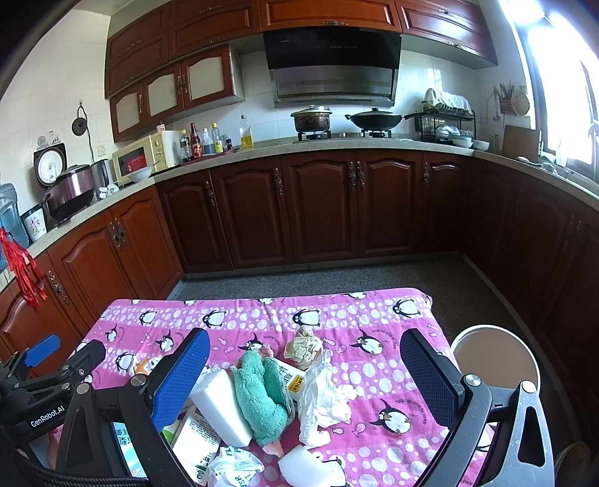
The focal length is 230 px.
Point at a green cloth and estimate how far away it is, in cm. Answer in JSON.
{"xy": [261, 397], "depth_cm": 23.6}
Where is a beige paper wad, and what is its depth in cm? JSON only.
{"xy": [303, 346], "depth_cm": 32.7}
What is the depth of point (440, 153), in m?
1.06
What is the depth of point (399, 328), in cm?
37.2
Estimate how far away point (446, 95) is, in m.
1.10
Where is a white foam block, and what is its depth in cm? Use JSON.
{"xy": [221, 406], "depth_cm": 21.4}
